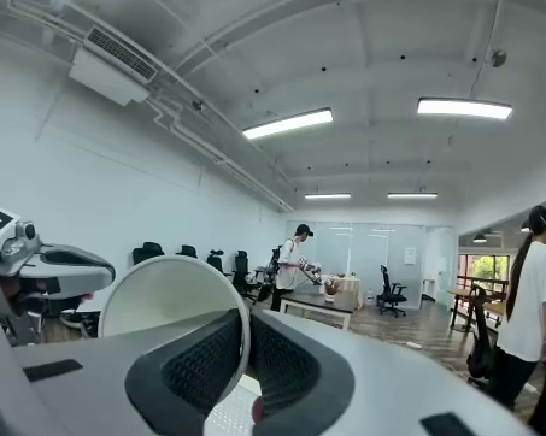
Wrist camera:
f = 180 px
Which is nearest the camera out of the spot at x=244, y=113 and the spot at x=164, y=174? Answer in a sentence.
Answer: Pretty sure it's the spot at x=164, y=174.
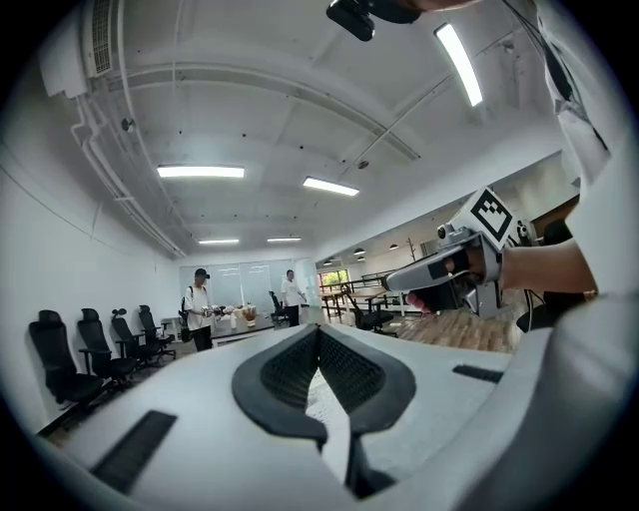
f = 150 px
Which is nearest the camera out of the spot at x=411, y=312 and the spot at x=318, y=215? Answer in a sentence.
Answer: Pretty sure it's the spot at x=411, y=312.
